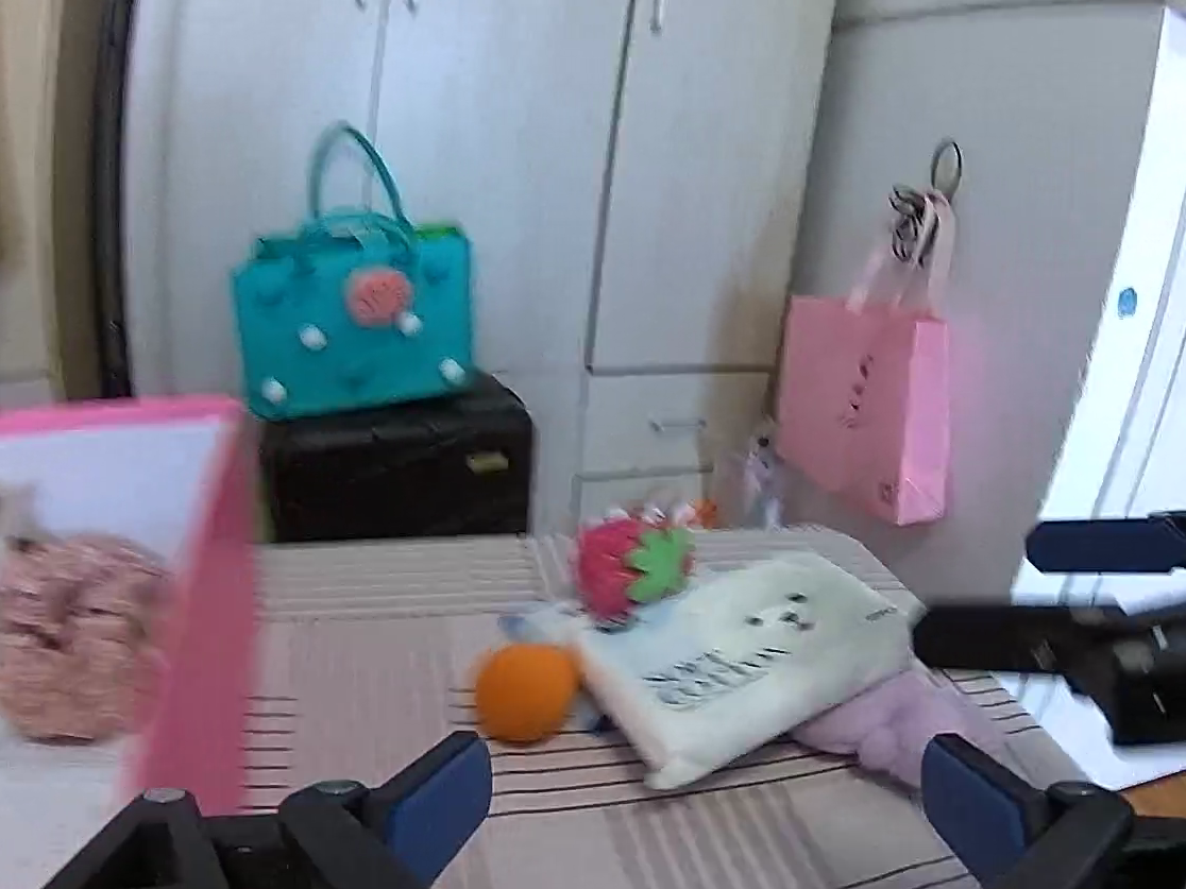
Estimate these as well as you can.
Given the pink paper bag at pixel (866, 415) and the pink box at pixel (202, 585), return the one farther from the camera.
pink paper bag

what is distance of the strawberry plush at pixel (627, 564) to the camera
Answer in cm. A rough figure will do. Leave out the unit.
37

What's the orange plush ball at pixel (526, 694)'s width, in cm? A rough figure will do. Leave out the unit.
4

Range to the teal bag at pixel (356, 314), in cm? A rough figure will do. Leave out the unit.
83

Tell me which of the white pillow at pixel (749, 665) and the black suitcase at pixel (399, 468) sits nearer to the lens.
white pillow

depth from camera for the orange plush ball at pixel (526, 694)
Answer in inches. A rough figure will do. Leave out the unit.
12

